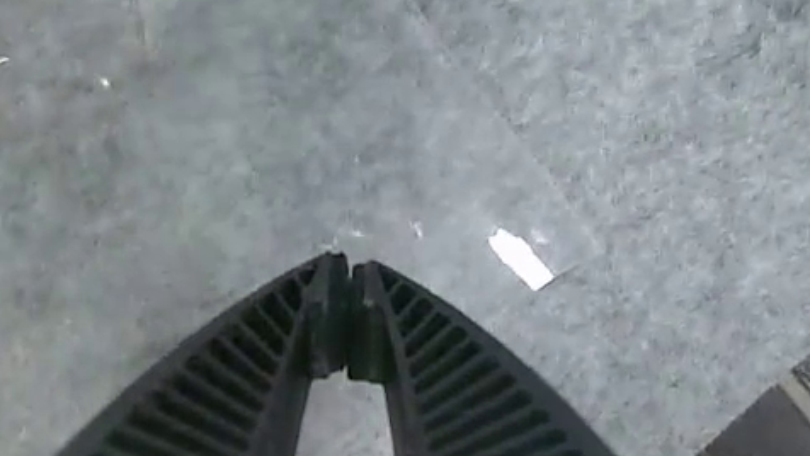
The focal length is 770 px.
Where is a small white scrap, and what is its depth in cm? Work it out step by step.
Position in the image: (513, 249)
Endpoints: (495, 233), (546, 283)
Span in pixels = sqrt((546 - 495)^2 + (283 - 233)^2) = 71 px
True span: about 2.5 cm
Distance from the camera = focal length * true span / span in pixels = 770 * 2.5 / 71 = 27.1 cm
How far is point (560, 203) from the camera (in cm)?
25.8
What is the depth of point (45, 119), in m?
0.241
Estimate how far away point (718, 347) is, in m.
0.267
